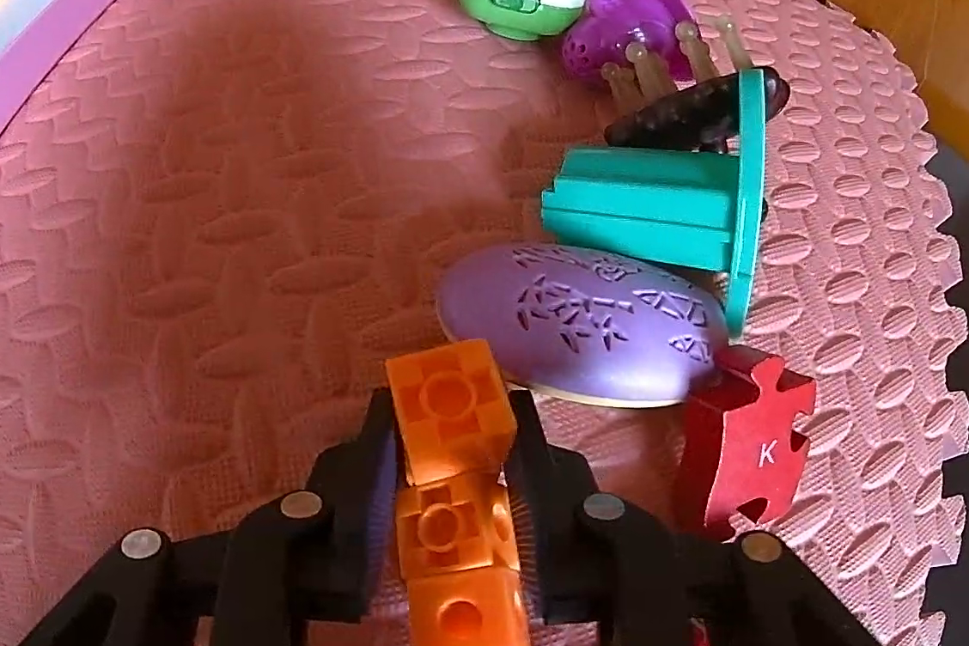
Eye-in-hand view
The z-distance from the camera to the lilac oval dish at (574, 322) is 11.2 cm.
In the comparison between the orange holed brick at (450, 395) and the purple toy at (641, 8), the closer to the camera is the orange holed brick.
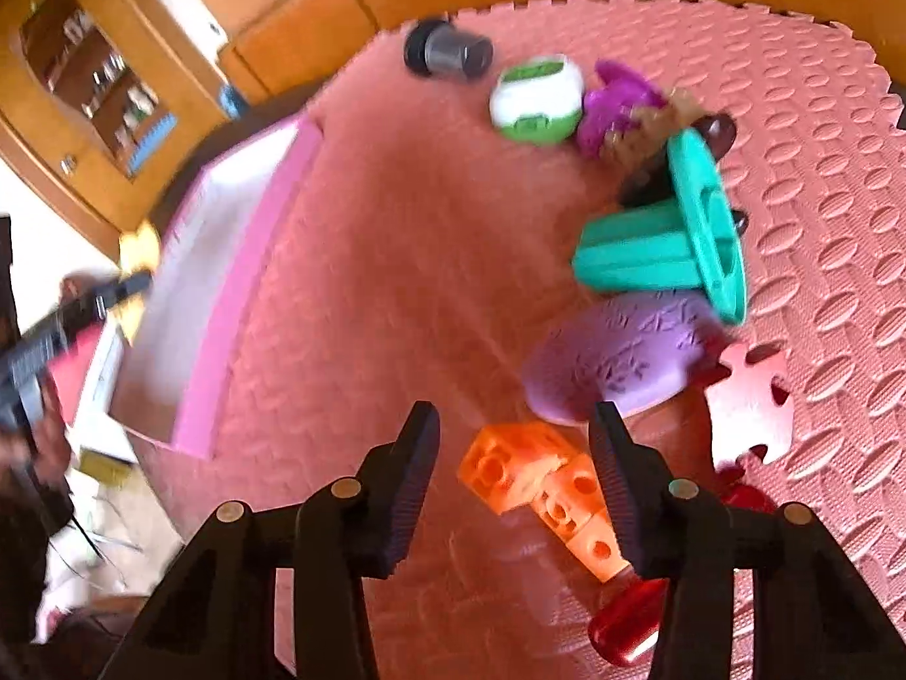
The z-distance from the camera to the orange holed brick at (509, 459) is 11.4 cm.
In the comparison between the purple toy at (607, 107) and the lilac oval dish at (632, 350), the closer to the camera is the lilac oval dish.
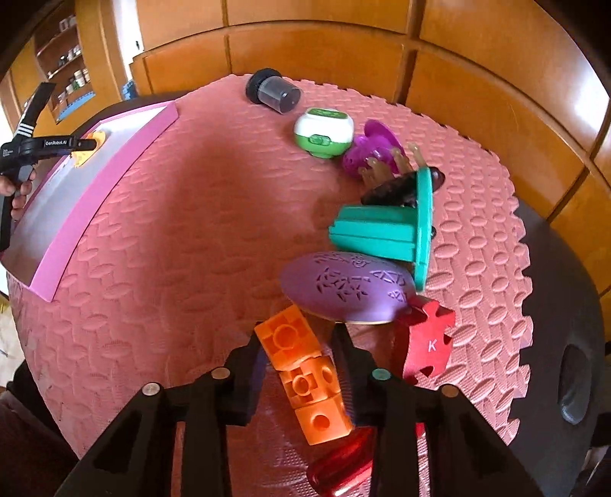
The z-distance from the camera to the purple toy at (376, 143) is 16.4 cm.
